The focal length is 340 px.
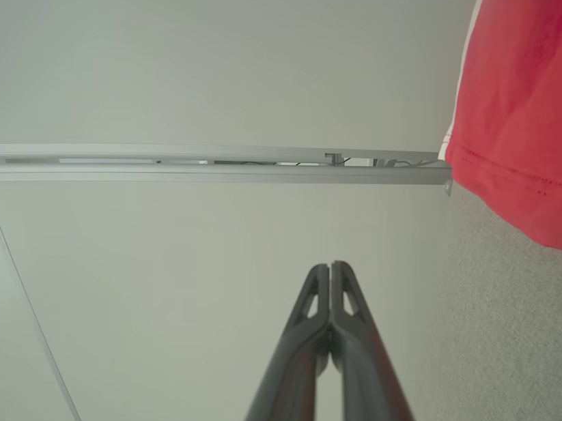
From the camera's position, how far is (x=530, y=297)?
213 mm

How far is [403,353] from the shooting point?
0.814 meters

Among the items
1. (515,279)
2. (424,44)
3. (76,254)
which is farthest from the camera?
(76,254)

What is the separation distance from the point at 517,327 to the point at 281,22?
1.881 feet

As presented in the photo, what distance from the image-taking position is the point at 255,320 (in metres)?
0.797

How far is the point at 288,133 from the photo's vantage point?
0.660 m

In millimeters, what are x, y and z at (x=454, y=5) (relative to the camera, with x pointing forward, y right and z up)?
(539, 294, 350)

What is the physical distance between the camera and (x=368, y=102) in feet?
2.030

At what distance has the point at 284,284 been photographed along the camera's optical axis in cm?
75.7

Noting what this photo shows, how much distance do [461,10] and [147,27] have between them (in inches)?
20.99

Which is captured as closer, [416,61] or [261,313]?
[416,61]

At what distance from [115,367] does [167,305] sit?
0.236 m

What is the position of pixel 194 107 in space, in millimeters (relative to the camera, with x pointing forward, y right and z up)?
(656, -159, 191)

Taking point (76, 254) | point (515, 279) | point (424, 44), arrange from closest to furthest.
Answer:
point (515, 279), point (424, 44), point (76, 254)

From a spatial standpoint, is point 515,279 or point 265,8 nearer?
point 515,279

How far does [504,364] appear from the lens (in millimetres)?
243

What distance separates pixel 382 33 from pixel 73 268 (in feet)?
2.504

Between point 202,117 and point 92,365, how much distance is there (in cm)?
65.6

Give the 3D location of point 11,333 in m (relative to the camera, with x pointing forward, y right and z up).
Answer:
(0.806, -0.593, -0.273)

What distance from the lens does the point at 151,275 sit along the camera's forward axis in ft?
2.486

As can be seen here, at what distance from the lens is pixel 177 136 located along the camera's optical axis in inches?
26.59

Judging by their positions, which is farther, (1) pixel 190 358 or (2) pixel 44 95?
(1) pixel 190 358

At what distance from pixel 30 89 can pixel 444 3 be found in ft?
2.453
